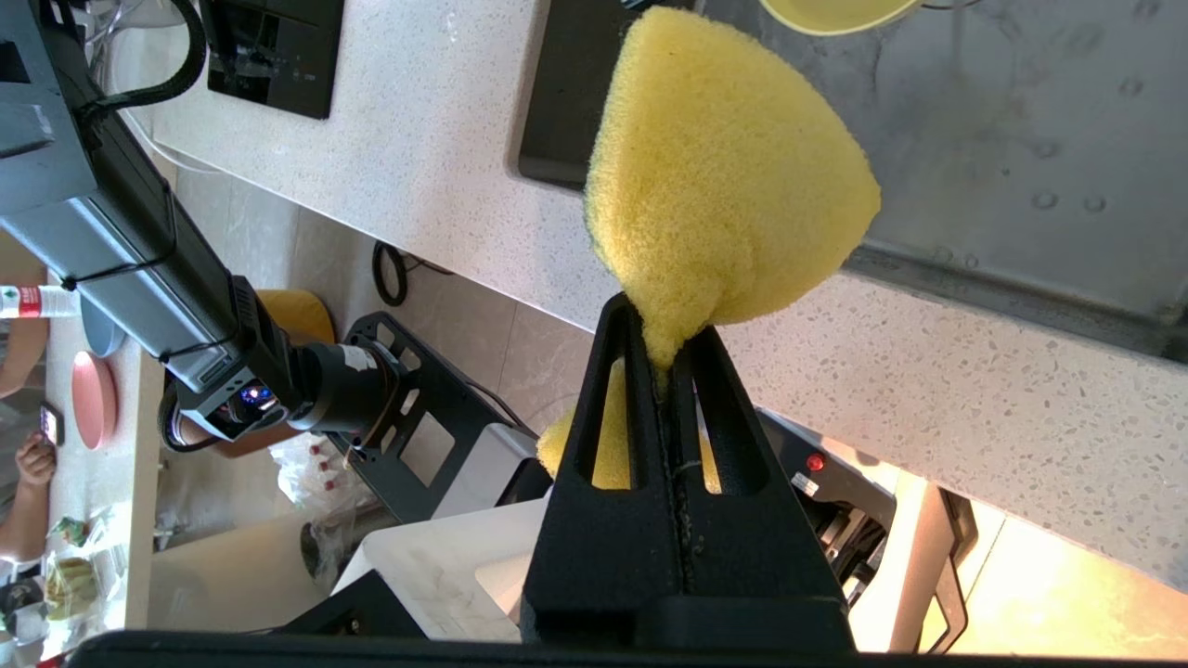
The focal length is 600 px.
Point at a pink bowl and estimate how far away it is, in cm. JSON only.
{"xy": [93, 386], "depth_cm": 114.5}
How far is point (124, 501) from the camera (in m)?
1.171
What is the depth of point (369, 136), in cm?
64.2
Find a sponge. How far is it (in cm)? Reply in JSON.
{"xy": [731, 188], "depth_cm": 10.4}
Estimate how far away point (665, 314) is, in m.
0.108
